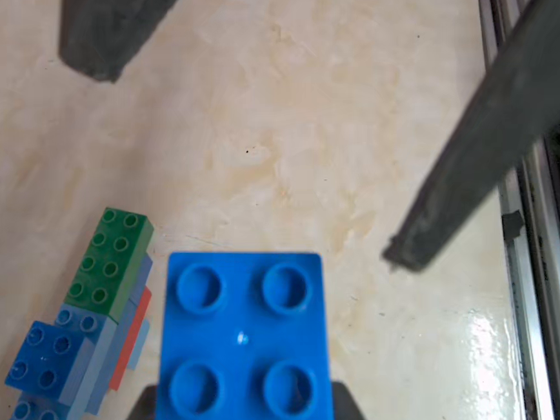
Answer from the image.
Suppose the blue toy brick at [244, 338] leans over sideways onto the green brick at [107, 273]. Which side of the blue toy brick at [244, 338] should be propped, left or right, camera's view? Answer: left
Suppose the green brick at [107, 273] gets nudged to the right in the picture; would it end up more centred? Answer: yes
